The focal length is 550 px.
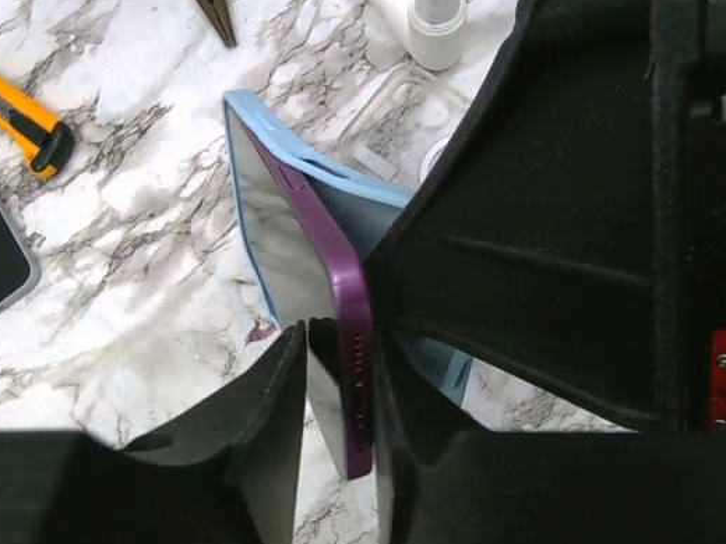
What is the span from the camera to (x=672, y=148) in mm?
65

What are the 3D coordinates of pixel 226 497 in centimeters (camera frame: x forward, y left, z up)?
(6.6, 1.6, -2.7)

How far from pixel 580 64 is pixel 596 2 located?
0.039ft

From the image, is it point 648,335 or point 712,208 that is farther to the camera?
point 648,335

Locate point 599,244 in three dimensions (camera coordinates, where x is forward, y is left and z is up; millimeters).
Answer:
(89, -38, 4)

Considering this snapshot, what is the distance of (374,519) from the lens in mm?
303

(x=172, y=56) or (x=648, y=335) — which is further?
(x=172, y=56)

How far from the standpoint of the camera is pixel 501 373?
1.015 feet

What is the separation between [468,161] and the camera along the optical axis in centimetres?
10.3

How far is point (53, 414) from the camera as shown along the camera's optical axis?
340 millimetres

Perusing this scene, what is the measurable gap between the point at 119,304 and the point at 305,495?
0.17 m

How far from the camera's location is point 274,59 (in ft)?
1.22

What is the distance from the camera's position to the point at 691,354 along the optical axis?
0.239 ft

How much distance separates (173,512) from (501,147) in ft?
0.26

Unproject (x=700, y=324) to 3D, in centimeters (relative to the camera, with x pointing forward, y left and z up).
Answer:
(7.1, -4.4, -0.7)

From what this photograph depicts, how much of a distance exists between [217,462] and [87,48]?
1.381ft

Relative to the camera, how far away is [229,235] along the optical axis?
0.35m

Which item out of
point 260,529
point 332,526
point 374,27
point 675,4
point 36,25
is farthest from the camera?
point 36,25

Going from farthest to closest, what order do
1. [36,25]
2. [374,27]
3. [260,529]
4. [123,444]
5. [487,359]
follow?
1. [36,25]
2. [374,27]
3. [123,444]
4. [487,359]
5. [260,529]

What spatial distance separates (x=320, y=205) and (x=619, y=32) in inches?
3.50

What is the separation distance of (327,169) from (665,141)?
10.8 cm

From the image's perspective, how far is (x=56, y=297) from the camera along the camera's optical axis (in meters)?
0.36
